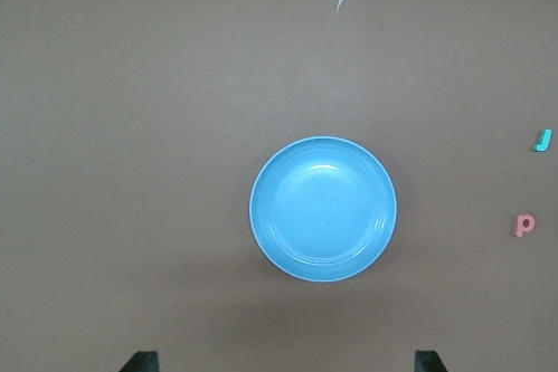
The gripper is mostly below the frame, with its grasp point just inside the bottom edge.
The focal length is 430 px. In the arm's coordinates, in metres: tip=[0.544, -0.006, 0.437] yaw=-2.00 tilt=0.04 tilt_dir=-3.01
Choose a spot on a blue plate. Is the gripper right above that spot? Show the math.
Blue plate: at (323, 198)
Spot straight below the gripper: (301, 203)
Gap right in the picture ≈ 0.031 m
Gap up in the picture ≈ 0.007 m
Picture right, in the arm's axes = (cos(yaw), sin(yaw)) = (cos(-2.00), sin(-2.00)) = (-0.416, -0.909)
Picture up, in the arm's axes = (-sin(yaw), cos(yaw)) = (0.909, -0.416)
Move = gap right × picture right + gap up × picture up = 0.031 × (-0.416, -0.909) + 0.007 × (0.909, -0.416) = (-0.007, -0.031) m
New position = tip + move = (0.544, -0.006) + (-0.007, -0.031) = (0.537, -0.037) m
Length of the move = √((-0.007)² + (-0.031)²) = 0.032 m
Lined up (within 0.02 m)? 0.032 ≥ 0.02, so no
